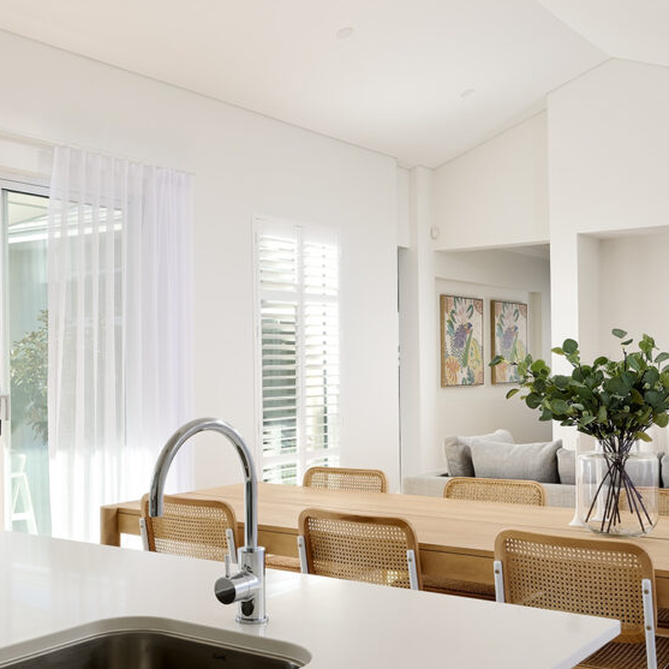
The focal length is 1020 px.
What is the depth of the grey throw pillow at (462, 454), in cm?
496.9
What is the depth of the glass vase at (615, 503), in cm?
296.5
